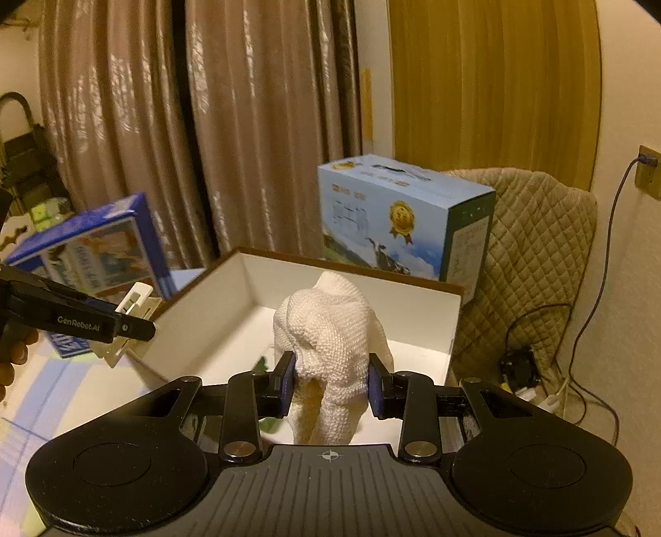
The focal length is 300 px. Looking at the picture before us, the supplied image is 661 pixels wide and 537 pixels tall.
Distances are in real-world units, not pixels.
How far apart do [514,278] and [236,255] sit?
1.862ft

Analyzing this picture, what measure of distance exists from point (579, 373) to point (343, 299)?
0.803 metres

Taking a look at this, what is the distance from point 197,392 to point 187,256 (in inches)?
67.03

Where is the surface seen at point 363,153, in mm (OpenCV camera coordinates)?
(141, -577, 1254)

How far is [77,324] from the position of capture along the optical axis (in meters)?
0.148

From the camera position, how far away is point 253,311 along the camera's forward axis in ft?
1.714

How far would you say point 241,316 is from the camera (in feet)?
1.664

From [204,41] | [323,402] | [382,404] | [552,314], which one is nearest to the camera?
[382,404]

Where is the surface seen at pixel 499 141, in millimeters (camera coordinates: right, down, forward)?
(331, -283, 496)

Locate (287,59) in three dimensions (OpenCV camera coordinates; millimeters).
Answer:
(-188, -989, 1077)

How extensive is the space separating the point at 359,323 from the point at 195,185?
1.539m

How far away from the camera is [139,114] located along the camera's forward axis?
1161 millimetres

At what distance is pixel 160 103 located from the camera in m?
1.126

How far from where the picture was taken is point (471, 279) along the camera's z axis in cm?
44.5

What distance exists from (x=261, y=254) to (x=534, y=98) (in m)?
0.609

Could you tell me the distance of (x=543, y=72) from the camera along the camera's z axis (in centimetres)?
39.5

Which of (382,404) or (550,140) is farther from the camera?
(550,140)

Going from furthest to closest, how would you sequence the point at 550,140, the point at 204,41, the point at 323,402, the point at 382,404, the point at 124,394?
the point at 204,41 > the point at 550,140 > the point at 124,394 > the point at 323,402 > the point at 382,404

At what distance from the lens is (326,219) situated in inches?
21.96

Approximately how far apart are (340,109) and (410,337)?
112.1cm

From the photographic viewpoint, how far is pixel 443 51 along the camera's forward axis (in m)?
0.407

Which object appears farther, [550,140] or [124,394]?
[550,140]

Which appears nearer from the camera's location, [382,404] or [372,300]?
[382,404]
